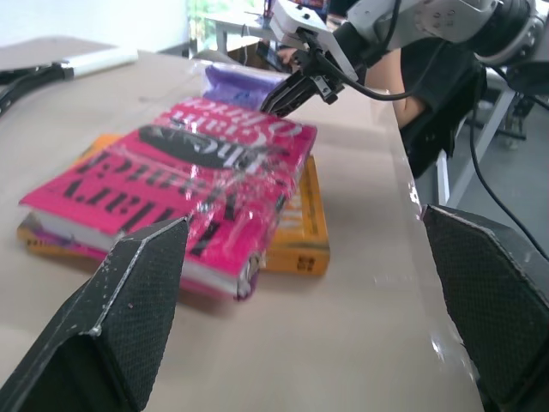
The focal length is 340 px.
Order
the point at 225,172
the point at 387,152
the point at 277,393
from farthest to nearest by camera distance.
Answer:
the point at 387,152
the point at 225,172
the point at 277,393

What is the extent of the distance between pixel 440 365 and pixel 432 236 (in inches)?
6.62

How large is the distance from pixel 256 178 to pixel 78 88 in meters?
0.427

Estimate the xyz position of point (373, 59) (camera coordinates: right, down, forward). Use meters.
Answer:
(0.106, -0.157, 0.361)

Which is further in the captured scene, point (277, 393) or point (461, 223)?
point (277, 393)

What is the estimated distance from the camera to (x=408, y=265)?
0.293 m

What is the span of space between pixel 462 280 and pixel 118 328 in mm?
76

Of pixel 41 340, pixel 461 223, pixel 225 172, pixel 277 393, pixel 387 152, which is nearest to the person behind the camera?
pixel 41 340

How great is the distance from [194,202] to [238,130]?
123mm

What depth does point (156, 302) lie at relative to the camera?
7.6cm

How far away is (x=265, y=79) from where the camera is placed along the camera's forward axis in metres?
0.503

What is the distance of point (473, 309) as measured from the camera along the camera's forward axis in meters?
0.076

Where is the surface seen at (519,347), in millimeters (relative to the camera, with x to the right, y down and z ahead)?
(46, 26, 63)

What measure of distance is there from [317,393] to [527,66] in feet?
1.110

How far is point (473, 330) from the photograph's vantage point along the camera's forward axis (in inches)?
3.01

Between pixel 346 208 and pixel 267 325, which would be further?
pixel 346 208

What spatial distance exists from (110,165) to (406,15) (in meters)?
0.300

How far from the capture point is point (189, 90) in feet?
1.919

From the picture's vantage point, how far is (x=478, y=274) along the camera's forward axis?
0.245 ft

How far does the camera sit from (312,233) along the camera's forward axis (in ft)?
0.893

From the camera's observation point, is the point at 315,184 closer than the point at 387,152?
Yes

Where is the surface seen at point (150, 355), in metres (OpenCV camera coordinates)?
(-0.026, 0.032, 0.072)

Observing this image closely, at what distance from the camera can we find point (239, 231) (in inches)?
8.78
